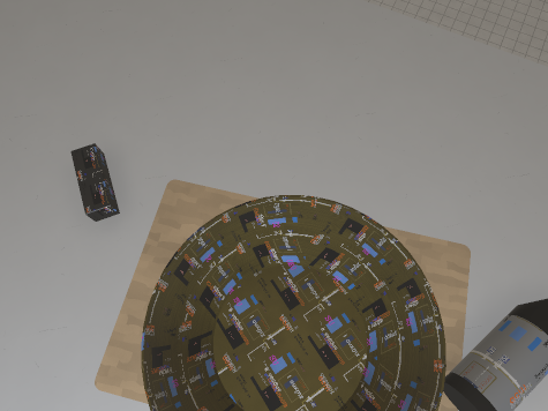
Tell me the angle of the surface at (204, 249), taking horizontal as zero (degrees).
~83 degrees

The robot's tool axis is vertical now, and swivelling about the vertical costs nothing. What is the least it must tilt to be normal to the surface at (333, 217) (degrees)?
~85 degrees

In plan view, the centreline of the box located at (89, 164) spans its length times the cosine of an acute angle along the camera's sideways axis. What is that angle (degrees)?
~69 degrees

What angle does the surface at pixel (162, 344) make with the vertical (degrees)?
~7 degrees

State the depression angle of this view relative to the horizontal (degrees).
~70 degrees

